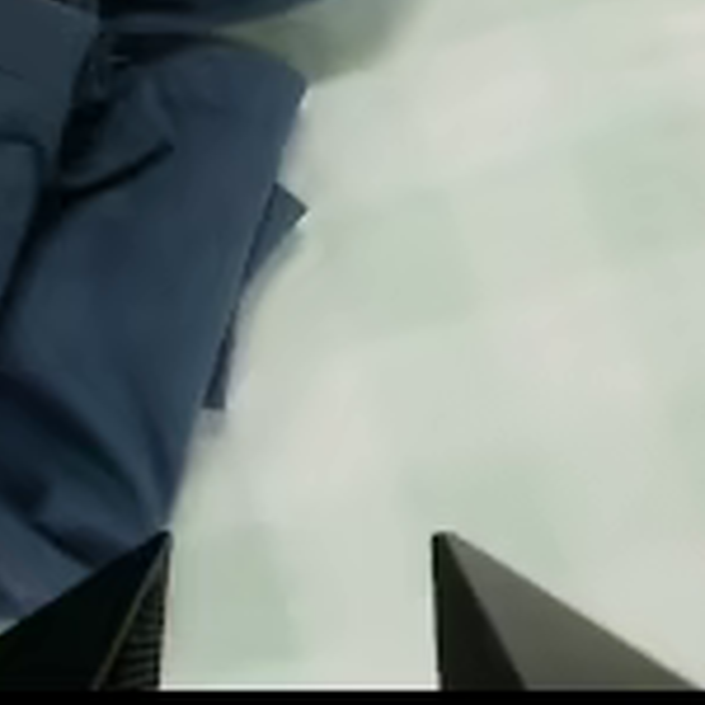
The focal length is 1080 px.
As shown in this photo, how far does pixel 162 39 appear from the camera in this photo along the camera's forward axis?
326 millimetres

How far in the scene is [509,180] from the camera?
33.6 cm

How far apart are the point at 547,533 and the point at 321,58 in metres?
0.162

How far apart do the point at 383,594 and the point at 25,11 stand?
0.629 feet

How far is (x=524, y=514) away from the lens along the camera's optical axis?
318 millimetres

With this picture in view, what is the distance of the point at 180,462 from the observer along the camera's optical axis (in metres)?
0.303

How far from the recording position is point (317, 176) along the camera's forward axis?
0.338 metres

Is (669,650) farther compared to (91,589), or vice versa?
(669,650)

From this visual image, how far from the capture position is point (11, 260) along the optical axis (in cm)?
29.3

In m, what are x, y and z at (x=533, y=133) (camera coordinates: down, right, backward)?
(-0.068, 0.056, -0.338)

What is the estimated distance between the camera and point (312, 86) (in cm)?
33.9

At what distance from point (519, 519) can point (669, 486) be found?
0.148 ft

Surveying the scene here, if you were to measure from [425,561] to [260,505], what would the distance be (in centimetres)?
5.1

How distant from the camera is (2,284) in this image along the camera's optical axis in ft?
0.958

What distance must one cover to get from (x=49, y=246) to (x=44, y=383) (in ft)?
0.129

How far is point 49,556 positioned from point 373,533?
93 millimetres

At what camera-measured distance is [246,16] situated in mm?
332

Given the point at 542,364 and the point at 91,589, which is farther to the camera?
the point at 542,364

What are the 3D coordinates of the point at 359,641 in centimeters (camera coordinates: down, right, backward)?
(8.4, 0.2, -31.3)

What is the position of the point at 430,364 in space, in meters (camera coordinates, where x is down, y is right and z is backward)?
(0.004, 0.023, -0.326)
